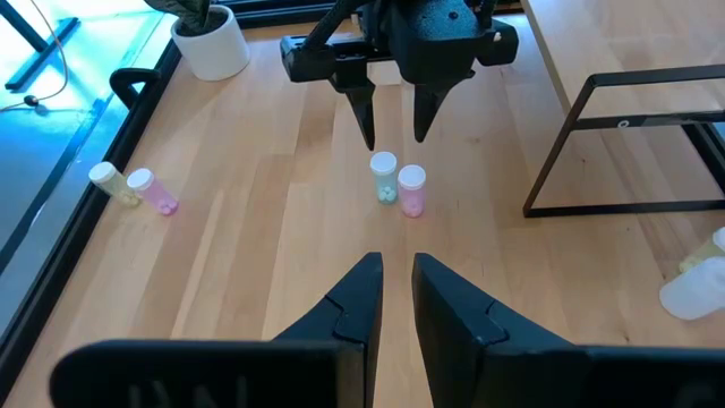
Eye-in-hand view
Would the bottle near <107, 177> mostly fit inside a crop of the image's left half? yes
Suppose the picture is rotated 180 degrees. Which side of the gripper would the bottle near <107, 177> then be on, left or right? right
